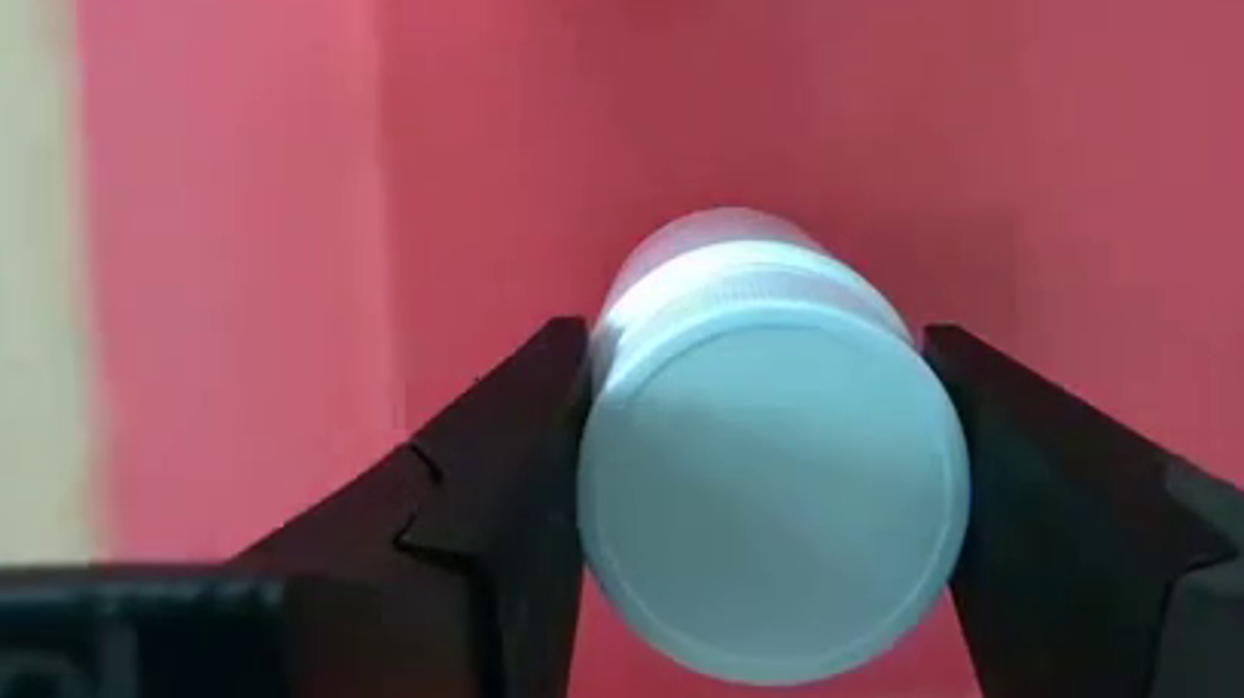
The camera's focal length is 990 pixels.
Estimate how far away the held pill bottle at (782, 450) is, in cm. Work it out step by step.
True span ≈ 3.4 cm
Endpoints: (584, 430), (966, 469)
Apparent span = √((966 - 584)² + (469 - 430)²) = 384 px
Distance = focal length · true span / apparent span = 990 · 3.4 / 384 = 8.8 cm
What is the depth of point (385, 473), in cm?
7.0
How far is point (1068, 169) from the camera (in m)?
0.17
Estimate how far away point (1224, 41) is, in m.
0.17
